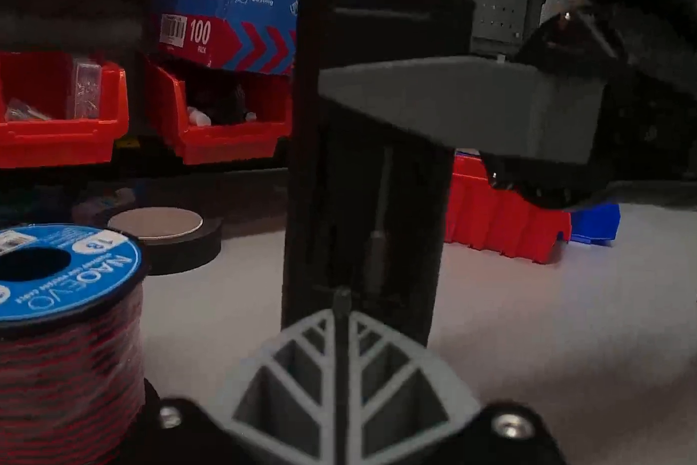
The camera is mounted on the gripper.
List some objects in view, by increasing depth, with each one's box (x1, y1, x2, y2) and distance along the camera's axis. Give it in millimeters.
1. black tape roll: [103, 207, 222, 276]; 381 mm
2. red plastic bin: [144, 58, 291, 165]; 444 mm
3. red plastic bin: [445, 154, 571, 264]; 475 mm

